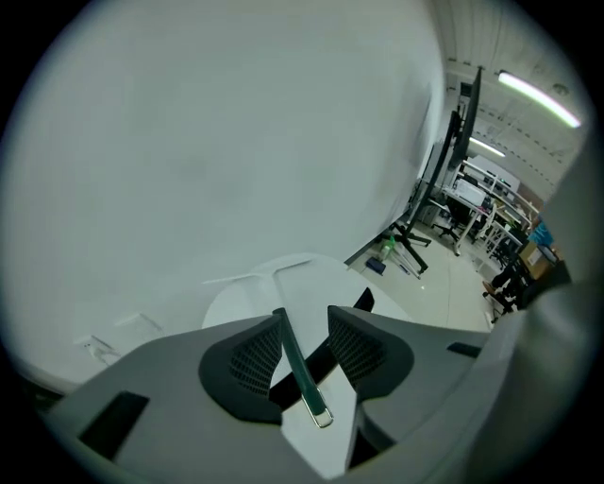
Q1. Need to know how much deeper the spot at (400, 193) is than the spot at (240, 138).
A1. The spot at (400, 193) is 38.9in farther back.

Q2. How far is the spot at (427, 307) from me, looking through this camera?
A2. I'd estimate 31.3in.

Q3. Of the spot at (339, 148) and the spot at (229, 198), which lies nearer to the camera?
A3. The spot at (229, 198) is closest.

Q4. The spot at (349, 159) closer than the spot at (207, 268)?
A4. No.

